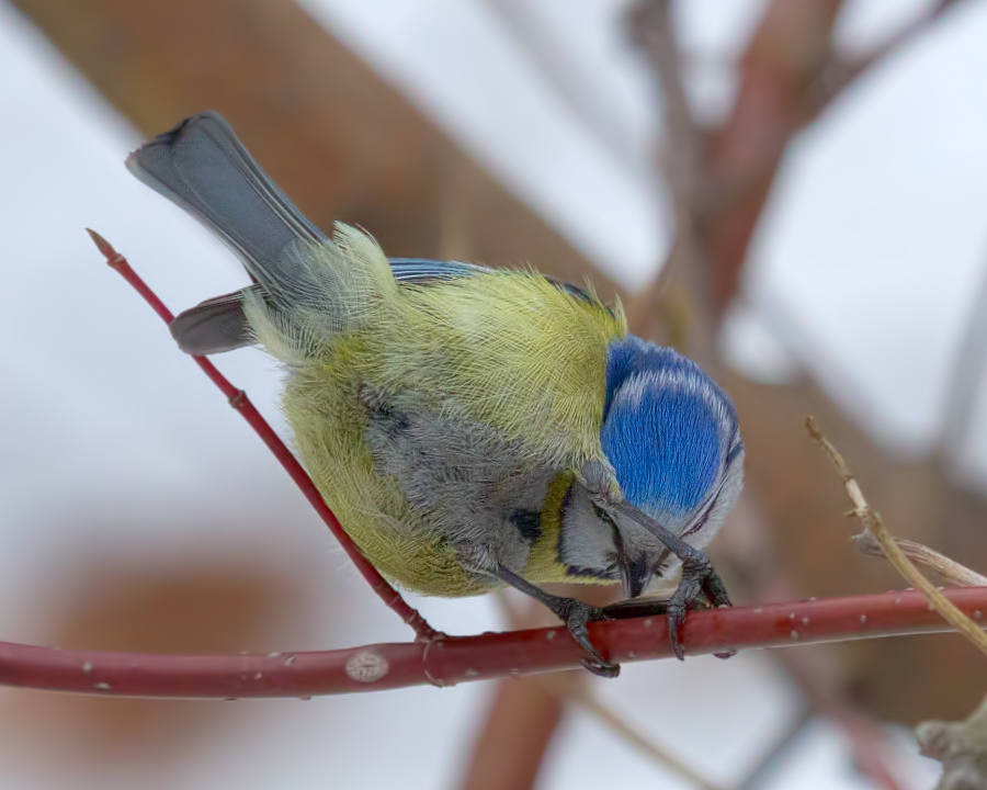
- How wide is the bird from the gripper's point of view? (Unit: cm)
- 4.1 cm.
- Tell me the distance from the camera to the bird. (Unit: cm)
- 19.0 cm.
